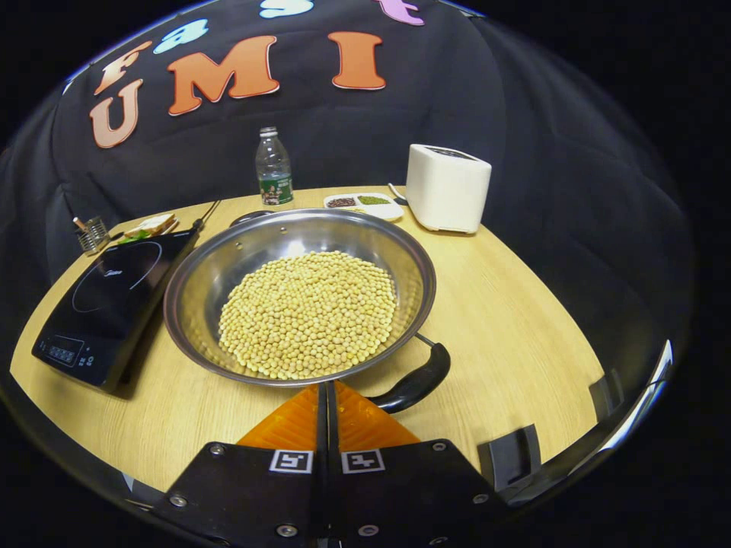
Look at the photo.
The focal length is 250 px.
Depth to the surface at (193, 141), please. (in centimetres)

About 51.0 cm

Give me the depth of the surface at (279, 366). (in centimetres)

About 18.9 cm

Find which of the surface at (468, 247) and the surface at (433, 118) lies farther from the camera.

The surface at (433, 118)

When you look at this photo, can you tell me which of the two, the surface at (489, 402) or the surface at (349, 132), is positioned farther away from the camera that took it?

The surface at (349, 132)

